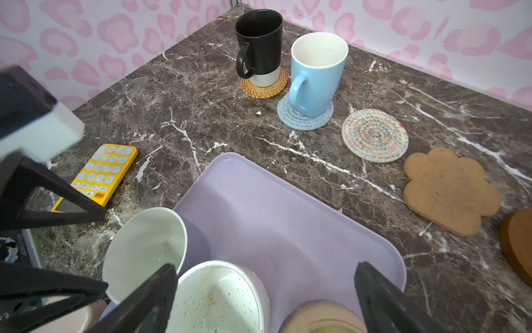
Question: What is the lateral distance, with direction, from the gripper tips to the white speckled mug at pixel [219, 297] (centimetres)? Answer in a sentence.
Answer: Centering the tool tip on the white speckled mug at pixel [219, 297] calls for a sideways translation of 5.5 centimeters to the left.

Question: Distance from the end of the fingers to the cream woven coaster at pixel [374, 135], please. In centimetres, please. Answer in a sentence.
Answer: The cream woven coaster at pixel [374, 135] sits 31.2 centimeters from the gripper's fingertips.

Question: Is the paw-shaped coaster at pixel [449, 190] less than 60 centimeters from the gripper's fingertips?
Answer: yes

Question: Which way and how far, horizontally and vertically, to line the fingers up with the light blue mug at pixel [316, 75] (centimetres)? Answer in a sentence.
Answer: The end effector points straight at the light blue mug at pixel [316, 75] after shifting 7.9 centimeters to the right and 7.6 centimeters up.

Question: How does the arm need to move the fingertips, in the gripper frame, to reach the squat beige mug at pixel [322, 320] (centimetres)? Answer in a sentence.
Answer: The end effector reaches the squat beige mug at pixel [322, 320] with its fingertips after moving 4.7 centimeters to the right, 8.0 centimeters down and 1.8 centimeters forward.

Question: At what distance from the camera does the yellow keypad at pixel [100, 173] appear (centimetres)? Answer in a sentence.
Answer: Looking through the camera, the yellow keypad at pixel [100, 173] is about 33.5 centimeters away.

Question: Which is closer to the gripper's fingertips, the orange-tan woven coaster at pixel [265, 89] or the grey-blue woven coaster at pixel [305, 121]? Answer in a sentence.
Answer: Weighing the orange-tan woven coaster at pixel [265, 89] against the grey-blue woven coaster at pixel [305, 121], the one closer to the hand is the grey-blue woven coaster.

